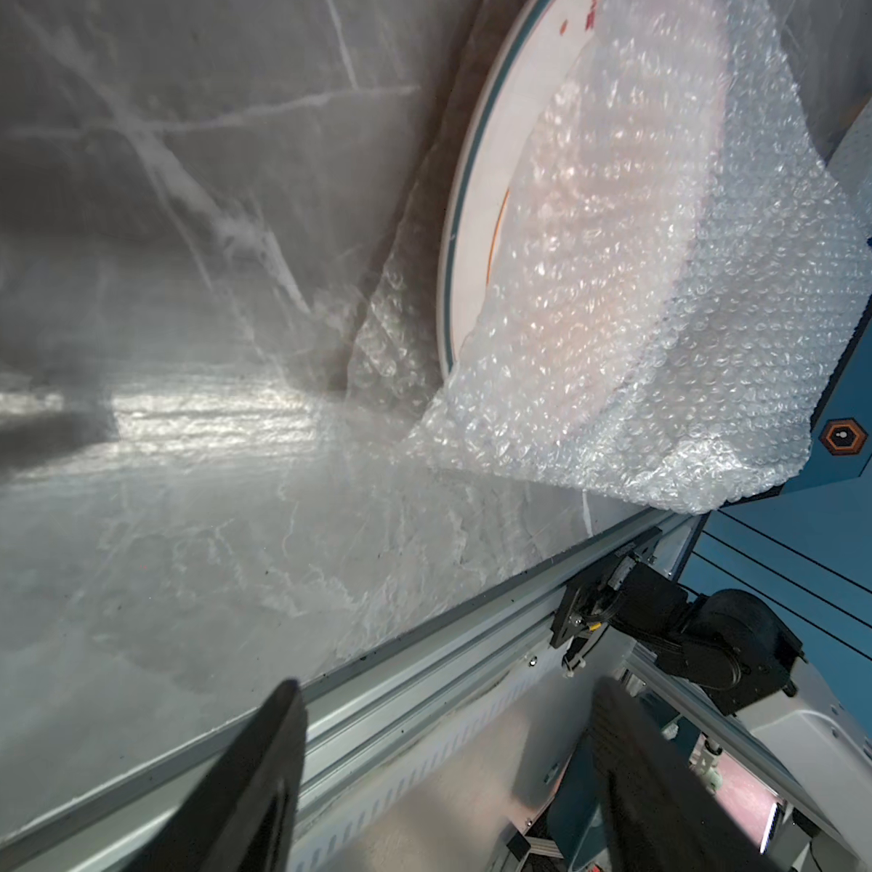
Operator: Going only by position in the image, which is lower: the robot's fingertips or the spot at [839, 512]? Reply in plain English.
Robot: In the image, the robot's fingertips appear lower than the spot at [839, 512].
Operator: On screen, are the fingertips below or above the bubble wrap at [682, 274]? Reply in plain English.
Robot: The fingertips appear below the bubble wrap at [682, 274] in the shot.
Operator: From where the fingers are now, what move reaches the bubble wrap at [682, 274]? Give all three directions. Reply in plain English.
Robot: Your fingertips get to the bubble wrap at [682, 274] if you move the hand 11.1 cm to the right, 4.4 cm up and 18.0 cm forward.
